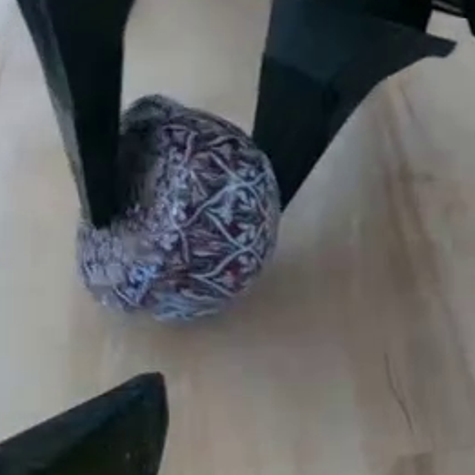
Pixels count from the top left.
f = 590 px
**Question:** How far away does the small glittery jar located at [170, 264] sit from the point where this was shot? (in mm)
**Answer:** approximately 145mm

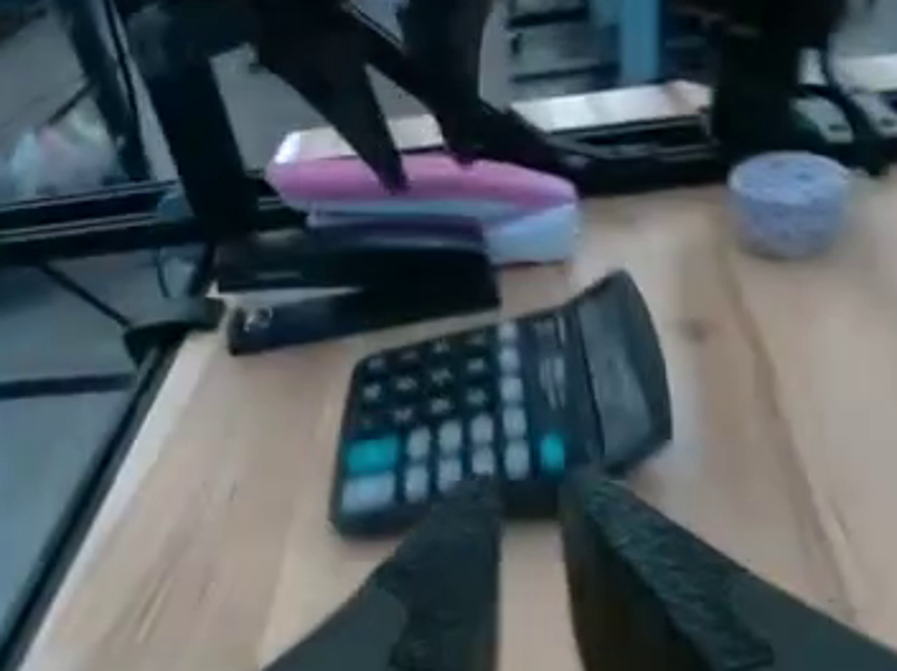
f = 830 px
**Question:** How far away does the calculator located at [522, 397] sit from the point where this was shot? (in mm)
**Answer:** approximately 357mm

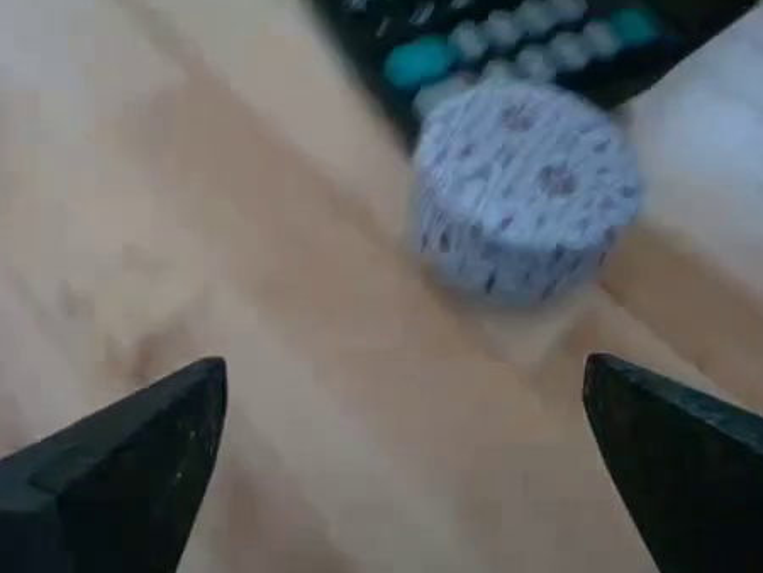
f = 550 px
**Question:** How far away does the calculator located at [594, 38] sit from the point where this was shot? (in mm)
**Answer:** approximately 184mm

